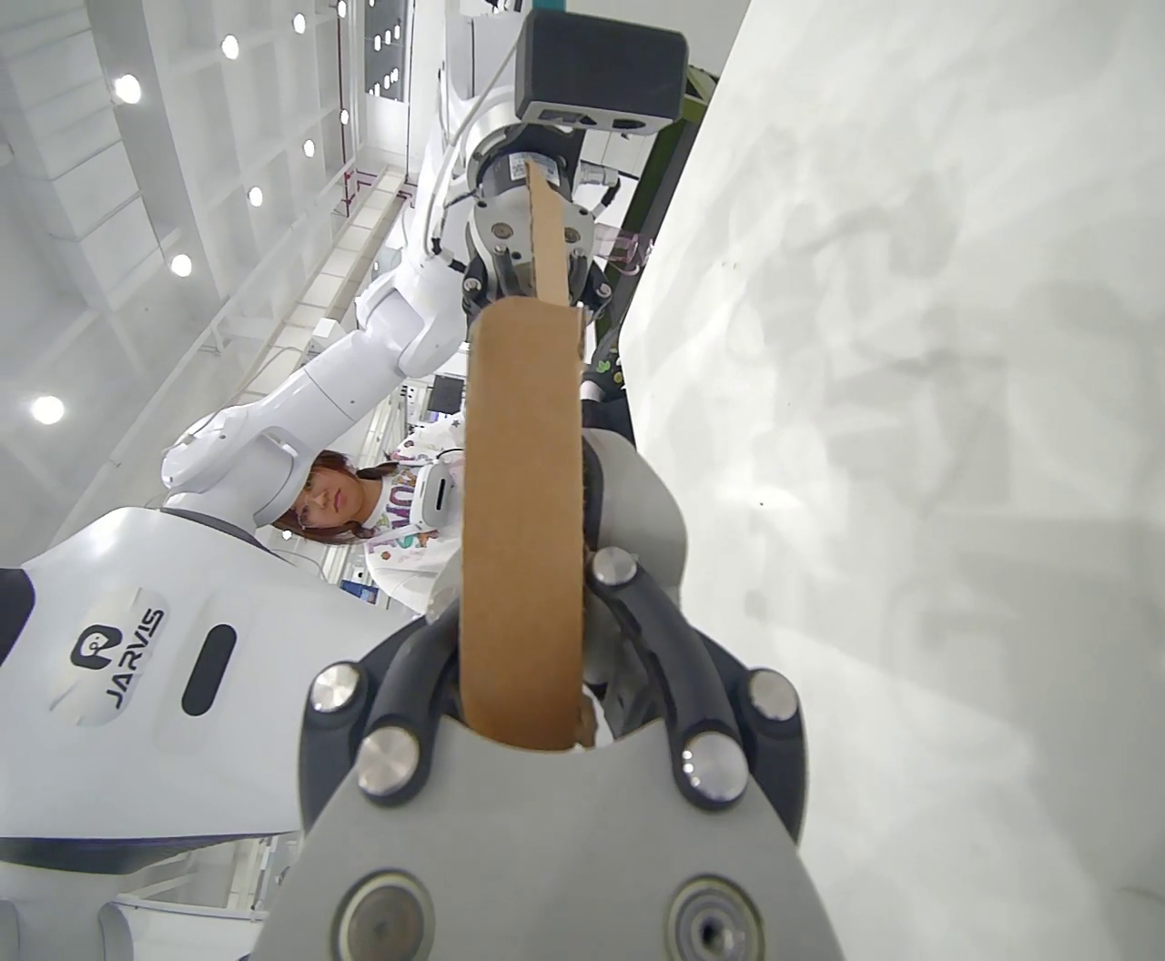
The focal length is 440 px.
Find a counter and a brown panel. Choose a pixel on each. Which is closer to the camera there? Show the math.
Counter: pixel (910, 365), depth: about 21.4 cm
Brown panel: pixel (521, 547), depth: about 7.6 cm
Depths: 7.6 < 21.4
Closer: brown panel
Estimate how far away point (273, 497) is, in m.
0.52
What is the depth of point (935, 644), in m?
0.18
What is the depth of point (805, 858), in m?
0.23
